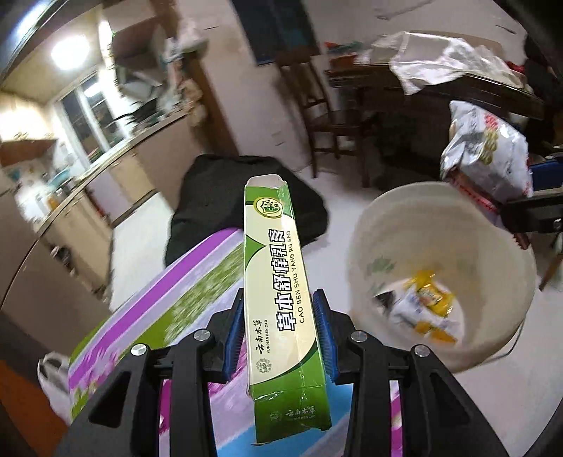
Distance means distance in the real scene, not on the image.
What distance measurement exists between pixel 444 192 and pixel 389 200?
93 mm

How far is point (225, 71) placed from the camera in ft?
3.271

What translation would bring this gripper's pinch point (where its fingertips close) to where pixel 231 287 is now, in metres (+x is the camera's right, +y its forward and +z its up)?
(-0.075, 0.185, -0.038)

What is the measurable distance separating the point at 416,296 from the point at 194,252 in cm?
43.1

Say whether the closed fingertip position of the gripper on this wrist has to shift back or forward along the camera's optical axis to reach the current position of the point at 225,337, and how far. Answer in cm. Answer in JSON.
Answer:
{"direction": "back", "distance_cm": 5.1}

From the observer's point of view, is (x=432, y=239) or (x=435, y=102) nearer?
(x=432, y=239)

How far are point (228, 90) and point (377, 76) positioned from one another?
948 mm

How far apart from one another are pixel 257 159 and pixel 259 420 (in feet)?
4.385

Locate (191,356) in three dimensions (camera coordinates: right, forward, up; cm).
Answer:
(-3.2, 6.4, -4.2)

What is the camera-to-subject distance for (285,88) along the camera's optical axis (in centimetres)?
129.7

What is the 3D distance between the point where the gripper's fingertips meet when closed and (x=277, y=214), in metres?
0.054

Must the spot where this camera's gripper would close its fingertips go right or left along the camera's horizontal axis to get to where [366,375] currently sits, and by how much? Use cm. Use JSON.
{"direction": "right", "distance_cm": 2.9}

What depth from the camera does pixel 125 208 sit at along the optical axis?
2404 millimetres

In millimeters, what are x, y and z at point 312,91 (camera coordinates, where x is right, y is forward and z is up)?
(221, 1236, 1029)

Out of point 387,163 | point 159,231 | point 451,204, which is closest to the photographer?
point 451,204

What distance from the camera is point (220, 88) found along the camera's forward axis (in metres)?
1.037

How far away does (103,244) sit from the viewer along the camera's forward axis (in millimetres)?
1680

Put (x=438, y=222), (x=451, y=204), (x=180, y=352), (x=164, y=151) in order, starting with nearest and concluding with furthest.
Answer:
(x=180, y=352) → (x=451, y=204) → (x=438, y=222) → (x=164, y=151)

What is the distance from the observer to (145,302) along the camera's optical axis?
347 millimetres

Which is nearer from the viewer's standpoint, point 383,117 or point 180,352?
point 180,352

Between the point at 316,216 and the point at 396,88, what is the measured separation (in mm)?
762

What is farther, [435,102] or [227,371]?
[435,102]

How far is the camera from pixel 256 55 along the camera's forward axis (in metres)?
1.052

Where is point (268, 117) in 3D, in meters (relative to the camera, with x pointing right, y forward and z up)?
(-0.085, 1.331, 0.853)

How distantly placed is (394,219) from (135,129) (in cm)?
210.9

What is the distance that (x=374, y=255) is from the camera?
297 millimetres

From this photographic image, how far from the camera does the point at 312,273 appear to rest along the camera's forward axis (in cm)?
95.3
